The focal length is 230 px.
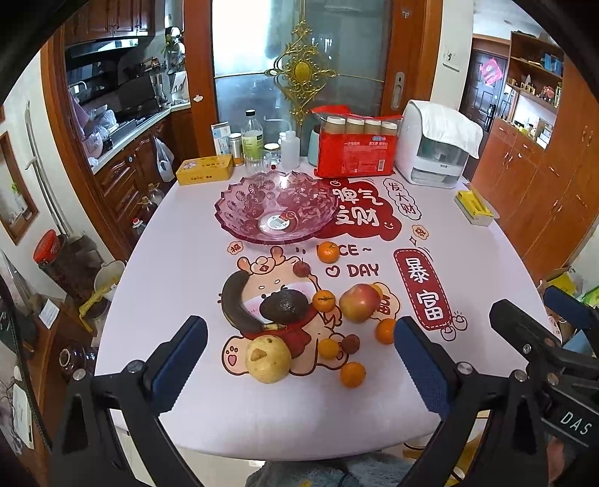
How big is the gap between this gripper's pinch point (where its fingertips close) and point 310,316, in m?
0.276

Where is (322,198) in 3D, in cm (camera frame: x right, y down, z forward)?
(5.8, -13.4, 54.7)

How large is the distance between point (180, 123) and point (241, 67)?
1650mm

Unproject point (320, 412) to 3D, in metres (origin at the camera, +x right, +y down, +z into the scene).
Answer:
(0.034, 0.237, 0.284)

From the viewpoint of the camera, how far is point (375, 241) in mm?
525

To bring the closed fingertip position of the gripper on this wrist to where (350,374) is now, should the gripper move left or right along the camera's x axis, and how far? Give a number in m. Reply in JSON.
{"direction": "right", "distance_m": 0.076}

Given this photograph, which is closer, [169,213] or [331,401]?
[331,401]

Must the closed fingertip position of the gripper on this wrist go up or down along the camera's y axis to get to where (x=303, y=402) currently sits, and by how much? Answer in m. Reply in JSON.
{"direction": "down", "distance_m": 0.188}

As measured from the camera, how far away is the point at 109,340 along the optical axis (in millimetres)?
324

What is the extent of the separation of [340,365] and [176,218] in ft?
1.763

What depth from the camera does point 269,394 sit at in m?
0.302

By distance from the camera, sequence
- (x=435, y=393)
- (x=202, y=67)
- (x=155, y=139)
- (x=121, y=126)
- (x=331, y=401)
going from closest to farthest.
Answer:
(x=435, y=393)
(x=331, y=401)
(x=202, y=67)
(x=121, y=126)
(x=155, y=139)

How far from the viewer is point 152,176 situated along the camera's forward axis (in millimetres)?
1543

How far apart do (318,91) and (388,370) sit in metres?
0.830

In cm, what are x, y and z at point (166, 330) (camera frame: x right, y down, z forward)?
(-24.2, 14.0, 35.8)

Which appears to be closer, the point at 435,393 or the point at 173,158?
the point at 435,393

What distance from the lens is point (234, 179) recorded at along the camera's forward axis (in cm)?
69.7

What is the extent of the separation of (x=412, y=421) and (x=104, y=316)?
1.633m

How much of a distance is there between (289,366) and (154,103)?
2285mm

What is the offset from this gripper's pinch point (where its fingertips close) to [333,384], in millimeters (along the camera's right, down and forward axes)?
(54, 168, 184)

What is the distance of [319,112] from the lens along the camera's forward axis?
566 millimetres

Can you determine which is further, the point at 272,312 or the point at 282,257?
the point at 282,257

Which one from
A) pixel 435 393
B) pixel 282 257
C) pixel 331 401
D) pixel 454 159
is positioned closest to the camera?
pixel 435 393

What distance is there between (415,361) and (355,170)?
2.306ft

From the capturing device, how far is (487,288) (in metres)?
0.435

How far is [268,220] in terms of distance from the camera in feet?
1.824

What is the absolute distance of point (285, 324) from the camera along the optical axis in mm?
367
